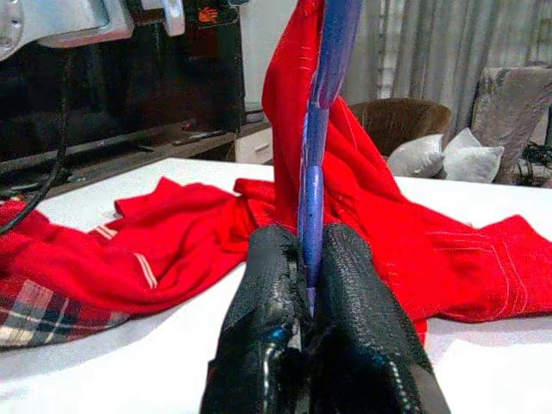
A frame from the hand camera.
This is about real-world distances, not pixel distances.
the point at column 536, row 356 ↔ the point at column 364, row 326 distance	265 mm
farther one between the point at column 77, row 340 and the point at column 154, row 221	The point at column 154, row 221
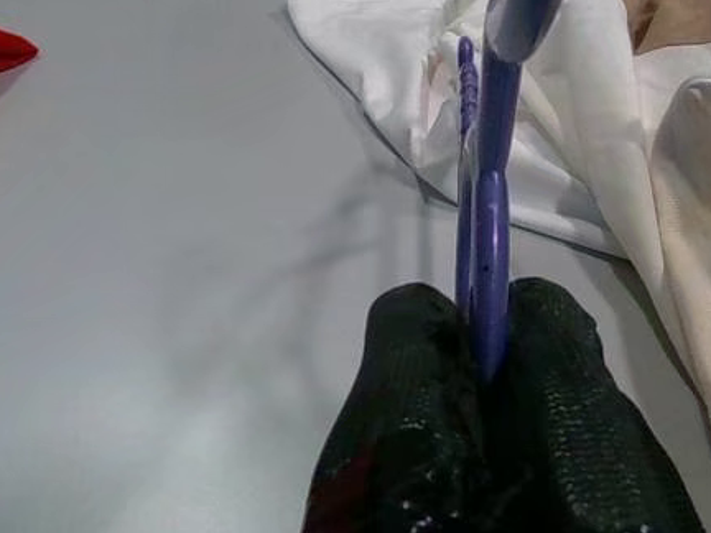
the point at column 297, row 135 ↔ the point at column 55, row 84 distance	138 mm
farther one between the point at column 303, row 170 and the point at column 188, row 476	The point at column 303, row 170
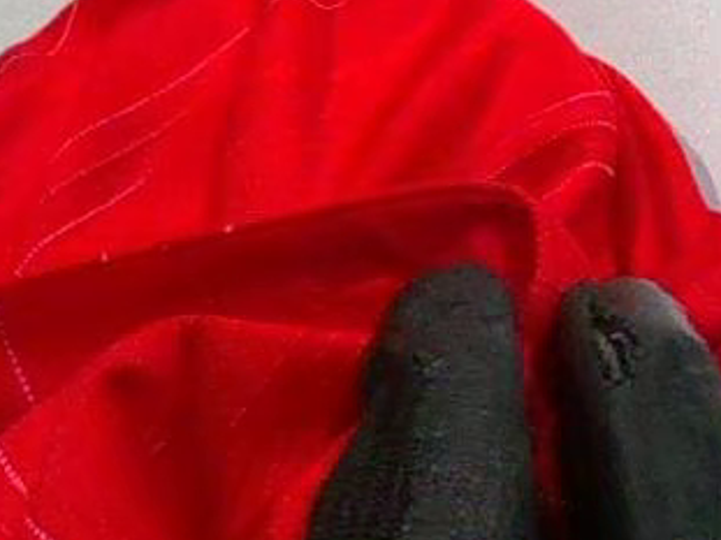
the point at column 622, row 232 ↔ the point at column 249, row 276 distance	54 mm
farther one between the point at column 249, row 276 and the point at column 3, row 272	The point at column 3, row 272
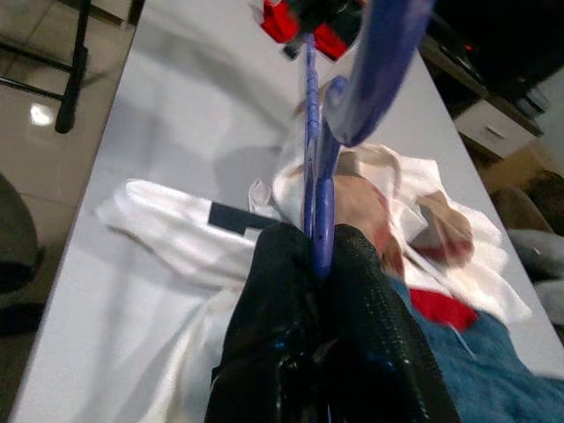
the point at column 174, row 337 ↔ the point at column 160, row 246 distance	61 mm
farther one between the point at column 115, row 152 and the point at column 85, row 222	The point at column 115, row 152
